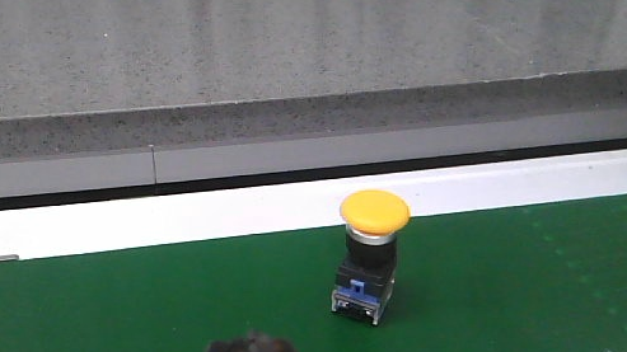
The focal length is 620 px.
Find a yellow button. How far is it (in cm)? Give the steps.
Pixel: (374, 212)
Opposite edges: (341, 212), (408, 212)
Size in pixels = 408 - 341 = 67 px
True size ≈ 3.7 cm
Depth = focal length · true size / size in pixels = 620 · 3.7 / 67 = 34.2 cm
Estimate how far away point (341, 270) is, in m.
0.362
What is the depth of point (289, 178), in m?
0.638
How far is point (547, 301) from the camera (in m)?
0.389
